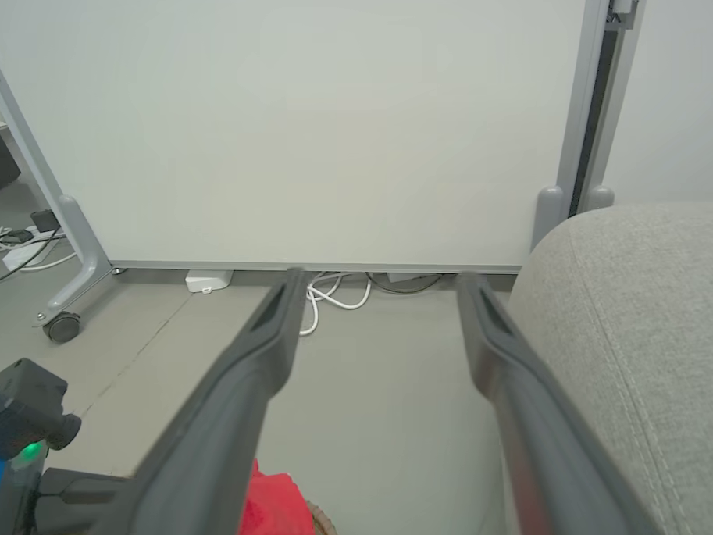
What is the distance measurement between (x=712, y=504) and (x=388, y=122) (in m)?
0.572

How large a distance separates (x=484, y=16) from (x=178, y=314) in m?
0.784

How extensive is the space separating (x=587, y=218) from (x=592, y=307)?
126 mm

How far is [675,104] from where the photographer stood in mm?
495

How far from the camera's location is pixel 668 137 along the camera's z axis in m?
0.523

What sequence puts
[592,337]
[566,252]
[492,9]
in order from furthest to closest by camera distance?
1. [492,9]
2. [566,252]
3. [592,337]

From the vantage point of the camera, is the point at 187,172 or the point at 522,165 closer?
the point at 522,165

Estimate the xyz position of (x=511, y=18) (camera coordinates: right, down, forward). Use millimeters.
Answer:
(206, -333, 484)

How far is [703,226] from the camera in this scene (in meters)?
0.268

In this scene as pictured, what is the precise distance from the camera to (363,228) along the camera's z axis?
72.3cm

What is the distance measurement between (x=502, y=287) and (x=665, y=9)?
50.9 centimetres

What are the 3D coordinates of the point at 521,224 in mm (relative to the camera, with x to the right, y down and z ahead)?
(290, -76, 656)

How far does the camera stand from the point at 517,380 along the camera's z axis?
69 millimetres

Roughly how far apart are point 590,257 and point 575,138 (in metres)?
0.363

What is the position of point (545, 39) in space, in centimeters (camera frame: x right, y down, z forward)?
(25.5, -31.0, 48.9)

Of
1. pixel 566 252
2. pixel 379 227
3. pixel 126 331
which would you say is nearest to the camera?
pixel 566 252

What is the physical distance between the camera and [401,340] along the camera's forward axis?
0.697 m

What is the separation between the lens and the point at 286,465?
53.4cm

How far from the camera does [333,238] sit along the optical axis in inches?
29.53

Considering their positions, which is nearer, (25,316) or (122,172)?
(122,172)

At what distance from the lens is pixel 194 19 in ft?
1.858

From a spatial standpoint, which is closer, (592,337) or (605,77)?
(592,337)

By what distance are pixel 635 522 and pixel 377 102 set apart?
1.999 feet
